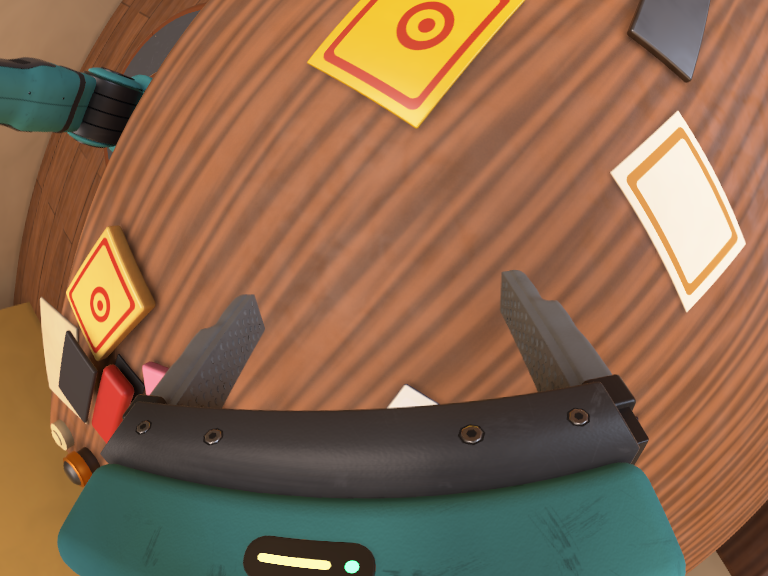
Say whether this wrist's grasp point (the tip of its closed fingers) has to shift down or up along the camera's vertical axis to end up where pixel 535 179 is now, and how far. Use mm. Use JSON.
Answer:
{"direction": "up", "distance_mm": 107}

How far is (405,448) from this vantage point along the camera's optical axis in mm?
55

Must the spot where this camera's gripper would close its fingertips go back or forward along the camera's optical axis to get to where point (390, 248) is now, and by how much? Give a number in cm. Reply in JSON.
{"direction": "forward", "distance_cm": 17.0}

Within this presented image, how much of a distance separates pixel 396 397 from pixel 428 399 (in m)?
0.033

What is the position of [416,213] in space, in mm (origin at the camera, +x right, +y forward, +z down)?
(30, 313, -69)

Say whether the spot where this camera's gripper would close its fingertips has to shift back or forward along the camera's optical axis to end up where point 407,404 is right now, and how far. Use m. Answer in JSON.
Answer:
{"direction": "forward", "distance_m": 0.190}

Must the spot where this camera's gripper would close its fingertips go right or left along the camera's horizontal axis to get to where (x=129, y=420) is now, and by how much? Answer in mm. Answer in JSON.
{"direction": "left", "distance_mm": 58}

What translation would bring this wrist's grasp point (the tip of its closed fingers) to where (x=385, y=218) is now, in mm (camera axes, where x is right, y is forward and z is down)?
(5, 166, -71)

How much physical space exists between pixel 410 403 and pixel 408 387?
19mm

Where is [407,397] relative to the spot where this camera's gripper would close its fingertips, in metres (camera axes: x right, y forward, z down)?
(0.028, 0.189, 0.106)

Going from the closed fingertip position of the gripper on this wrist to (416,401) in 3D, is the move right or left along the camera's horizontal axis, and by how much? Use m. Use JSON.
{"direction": "right", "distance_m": 0.037}

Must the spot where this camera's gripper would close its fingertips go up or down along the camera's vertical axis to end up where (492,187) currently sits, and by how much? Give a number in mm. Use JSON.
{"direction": "up", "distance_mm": 98}

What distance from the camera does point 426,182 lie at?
30.6 centimetres

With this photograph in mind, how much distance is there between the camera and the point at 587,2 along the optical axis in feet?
0.778

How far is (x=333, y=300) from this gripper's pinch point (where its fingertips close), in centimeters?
19.4

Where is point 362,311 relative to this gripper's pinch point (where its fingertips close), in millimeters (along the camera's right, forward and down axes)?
(-17, 185, 17)

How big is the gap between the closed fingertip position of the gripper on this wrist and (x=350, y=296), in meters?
0.187

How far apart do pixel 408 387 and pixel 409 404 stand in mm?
20

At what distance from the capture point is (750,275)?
25.2cm

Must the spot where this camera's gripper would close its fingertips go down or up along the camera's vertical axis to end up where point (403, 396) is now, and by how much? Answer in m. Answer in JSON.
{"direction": "down", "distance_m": 0.105}
